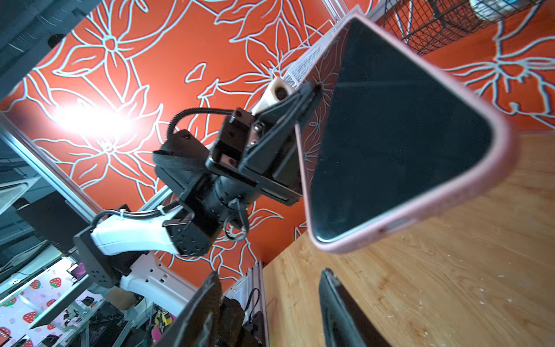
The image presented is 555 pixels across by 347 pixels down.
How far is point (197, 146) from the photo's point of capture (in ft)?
0.802

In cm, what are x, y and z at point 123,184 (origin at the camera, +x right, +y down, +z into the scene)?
(-49.9, 5.1, 65.9)

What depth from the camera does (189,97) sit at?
0.643m

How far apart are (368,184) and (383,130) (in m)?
0.021

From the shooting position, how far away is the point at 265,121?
19.0cm

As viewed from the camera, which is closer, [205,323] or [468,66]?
[205,323]

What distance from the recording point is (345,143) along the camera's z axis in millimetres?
92

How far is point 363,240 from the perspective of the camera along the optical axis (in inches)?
2.65

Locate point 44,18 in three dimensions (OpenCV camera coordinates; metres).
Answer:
(-1.901, -1.172, 1.627)

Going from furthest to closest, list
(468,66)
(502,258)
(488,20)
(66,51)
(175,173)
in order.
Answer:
(66,51) → (468,66) → (502,258) → (488,20) → (175,173)

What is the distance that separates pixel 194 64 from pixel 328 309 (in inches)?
28.17

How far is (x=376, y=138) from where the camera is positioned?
0.077 metres

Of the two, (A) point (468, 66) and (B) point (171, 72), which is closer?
(A) point (468, 66)

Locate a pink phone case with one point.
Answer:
[507,144]

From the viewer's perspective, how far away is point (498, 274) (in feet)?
0.923

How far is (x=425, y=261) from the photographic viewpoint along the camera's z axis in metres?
0.358

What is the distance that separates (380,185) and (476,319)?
362 mm

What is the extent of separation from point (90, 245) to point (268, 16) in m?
0.727
